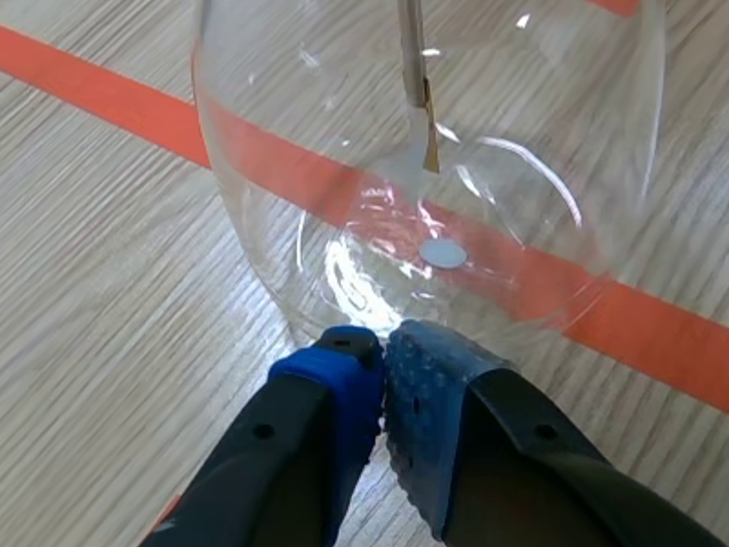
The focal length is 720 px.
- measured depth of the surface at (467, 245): 0.188 m
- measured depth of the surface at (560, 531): 0.079 m
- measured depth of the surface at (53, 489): 0.170 m
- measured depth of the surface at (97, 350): 0.193 m
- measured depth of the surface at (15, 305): 0.209 m
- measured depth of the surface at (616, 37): 0.228 m
